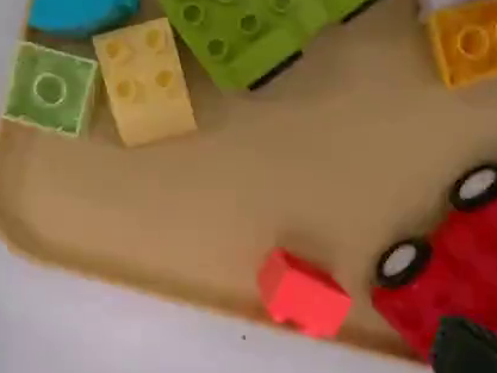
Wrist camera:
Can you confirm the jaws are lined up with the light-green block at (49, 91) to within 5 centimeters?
nope
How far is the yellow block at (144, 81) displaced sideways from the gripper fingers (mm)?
26 millimeters to the left
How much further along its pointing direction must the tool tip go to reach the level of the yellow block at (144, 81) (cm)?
~11.9 centimeters
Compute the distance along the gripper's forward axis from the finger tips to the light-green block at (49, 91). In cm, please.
~11.7 centimeters
